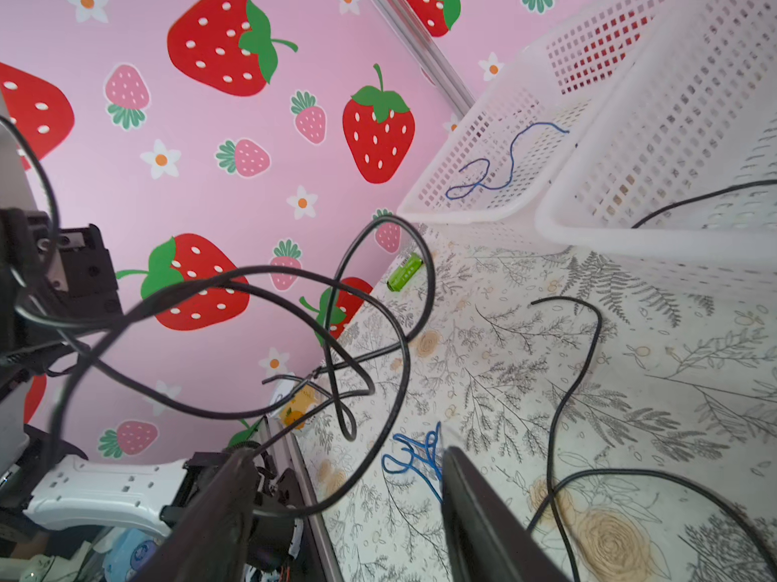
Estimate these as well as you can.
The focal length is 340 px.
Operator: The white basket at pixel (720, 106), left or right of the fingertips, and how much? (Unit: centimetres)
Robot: Right: 32.7 cm
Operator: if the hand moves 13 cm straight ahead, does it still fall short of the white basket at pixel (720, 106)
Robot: Yes
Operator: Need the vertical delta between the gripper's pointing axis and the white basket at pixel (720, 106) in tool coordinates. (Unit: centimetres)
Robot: Up: 7.8 cm
